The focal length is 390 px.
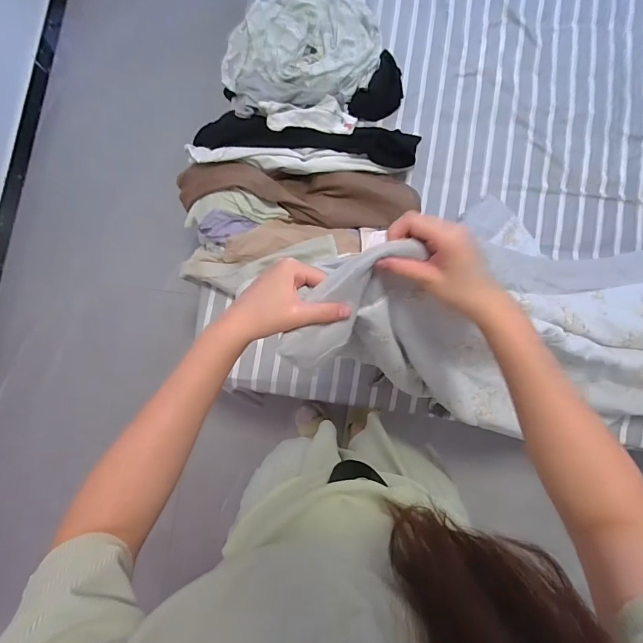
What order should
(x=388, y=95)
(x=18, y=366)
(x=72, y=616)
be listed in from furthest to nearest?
(x=18, y=366), (x=388, y=95), (x=72, y=616)

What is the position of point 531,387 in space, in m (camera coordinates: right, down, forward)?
(0.181, 0.056, 0.340)

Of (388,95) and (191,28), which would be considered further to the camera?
(191,28)

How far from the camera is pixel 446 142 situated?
3.027ft

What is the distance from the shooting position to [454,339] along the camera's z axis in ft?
1.548

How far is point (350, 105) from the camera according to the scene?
90.5 centimetres

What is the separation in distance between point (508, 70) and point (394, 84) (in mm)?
279

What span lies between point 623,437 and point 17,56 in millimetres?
2201

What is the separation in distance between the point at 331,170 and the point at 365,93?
0.773 ft

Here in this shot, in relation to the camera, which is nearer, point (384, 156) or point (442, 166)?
point (384, 156)

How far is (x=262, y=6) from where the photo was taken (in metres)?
0.922

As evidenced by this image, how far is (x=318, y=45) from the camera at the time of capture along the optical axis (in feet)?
2.932

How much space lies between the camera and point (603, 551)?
295 mm

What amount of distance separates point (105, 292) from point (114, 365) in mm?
308

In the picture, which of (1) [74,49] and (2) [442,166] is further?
(1) [74,49]

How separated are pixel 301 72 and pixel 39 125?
122.1 cm

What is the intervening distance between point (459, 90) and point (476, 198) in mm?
270

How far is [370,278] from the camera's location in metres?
0.364

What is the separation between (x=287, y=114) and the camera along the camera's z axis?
0.846 metres

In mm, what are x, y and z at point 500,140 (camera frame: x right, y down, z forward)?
(424, -430, 920)

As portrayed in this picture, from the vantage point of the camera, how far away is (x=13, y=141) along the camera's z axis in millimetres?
1406

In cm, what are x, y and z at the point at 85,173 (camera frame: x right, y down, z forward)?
(-99.8, -62.6, 162.7)

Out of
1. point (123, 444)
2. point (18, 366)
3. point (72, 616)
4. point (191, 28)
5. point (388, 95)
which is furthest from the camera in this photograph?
point (191, 28)
